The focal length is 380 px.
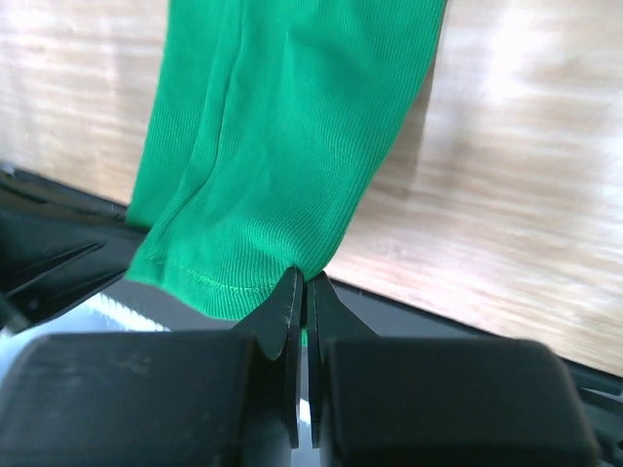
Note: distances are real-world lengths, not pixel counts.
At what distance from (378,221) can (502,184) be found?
66 millimetres

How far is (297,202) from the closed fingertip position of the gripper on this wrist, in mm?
34

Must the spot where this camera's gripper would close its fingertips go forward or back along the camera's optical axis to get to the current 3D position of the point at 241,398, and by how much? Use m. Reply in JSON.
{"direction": "back", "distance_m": 0.115}

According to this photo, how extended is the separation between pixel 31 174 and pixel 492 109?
0.406 metres

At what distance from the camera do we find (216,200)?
20.4 centimetres

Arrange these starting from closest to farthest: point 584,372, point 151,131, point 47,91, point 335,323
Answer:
point 335,323, point 584,372, point 151,131, point 47,91

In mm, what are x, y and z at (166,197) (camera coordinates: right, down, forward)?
(-88, -21, 229)

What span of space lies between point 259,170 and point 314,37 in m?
0.070

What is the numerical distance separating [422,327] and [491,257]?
58 millimetres

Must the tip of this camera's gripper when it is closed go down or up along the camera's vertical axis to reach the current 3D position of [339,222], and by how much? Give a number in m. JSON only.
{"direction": "up", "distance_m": 0.022}

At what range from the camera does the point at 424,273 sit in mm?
210

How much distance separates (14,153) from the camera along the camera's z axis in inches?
14.58

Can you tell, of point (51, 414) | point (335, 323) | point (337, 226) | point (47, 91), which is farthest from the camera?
point (47, 91)

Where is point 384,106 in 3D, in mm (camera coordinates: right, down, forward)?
(32, -57, 171)

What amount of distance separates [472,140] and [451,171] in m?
0.017

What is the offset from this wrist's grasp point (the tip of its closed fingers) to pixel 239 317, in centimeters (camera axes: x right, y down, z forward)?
(-2.5, 1.4, -0.4)

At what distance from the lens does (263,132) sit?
0.208 m

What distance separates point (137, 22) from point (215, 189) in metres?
0.132

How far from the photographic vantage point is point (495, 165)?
0.176 metres

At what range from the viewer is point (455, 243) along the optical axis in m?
0.197

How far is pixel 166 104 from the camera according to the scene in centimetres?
23.5

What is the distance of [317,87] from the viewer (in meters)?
0.175

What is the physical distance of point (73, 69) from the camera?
290 millimetres

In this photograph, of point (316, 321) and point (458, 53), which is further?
point (458, 53)

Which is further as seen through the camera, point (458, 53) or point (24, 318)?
point (24, 318)

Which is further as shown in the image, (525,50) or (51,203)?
(51,203)

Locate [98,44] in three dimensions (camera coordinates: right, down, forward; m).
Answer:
(-0.153, -0.135, 0.269)
